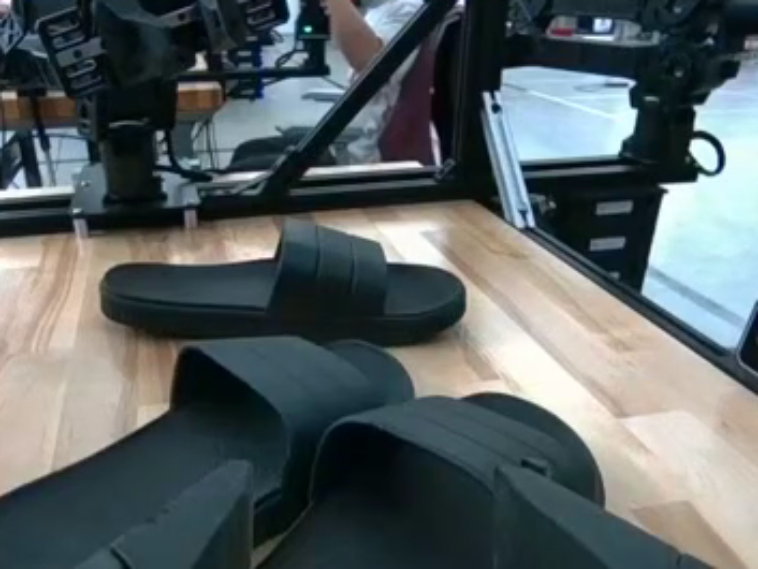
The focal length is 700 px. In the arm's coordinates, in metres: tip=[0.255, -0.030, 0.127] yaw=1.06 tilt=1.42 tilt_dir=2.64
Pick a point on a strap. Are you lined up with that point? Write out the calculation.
Strap: pixel (331, 263)
Spot straight below the gripper: below the picture
Gap right in the picture ≈ -0.008 m
Gap up in the picture ≈ 0.374 m
Picture right, in the arm's axes = (cos(yaw), sin(yaw)) = (cos(1.06), sin(1.06)) = (0.489, 0.872)
Picture up, in the arm's axes = (-sin(yaw), cos(yaw)) = (-0.872, 0.489)
Move = gap right * picture right + gap up * picture up = -0.008 * (0.489, 0.872) + 0.374 * (-0.872, 0.489) = (-0.330, 0.176) m
Target = tip + move = (0.255, -0.030) + (-0.330, 0.176) = (-0.075, 0.146) m
Length of the move = sqrt((-0.330)^2 + 0.176^2) = 0.374 m
Lined up (within 0.02 m)? 0.374 >= 0.02, so no
